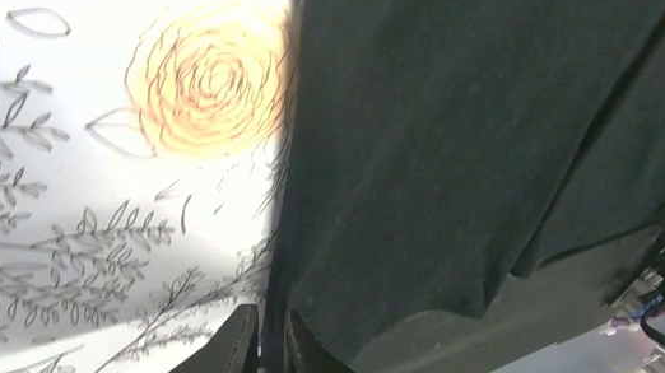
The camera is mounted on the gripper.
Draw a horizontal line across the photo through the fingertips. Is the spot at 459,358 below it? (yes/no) Yes.
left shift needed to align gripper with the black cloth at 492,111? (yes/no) no
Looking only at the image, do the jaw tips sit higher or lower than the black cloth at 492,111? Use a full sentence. In the image, the jaw tips appear lower than the black cloth at 492,111.
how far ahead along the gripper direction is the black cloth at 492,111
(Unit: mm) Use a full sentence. The axial distance from the jaws to the black cloth at 492,111 is 42 millimeters.
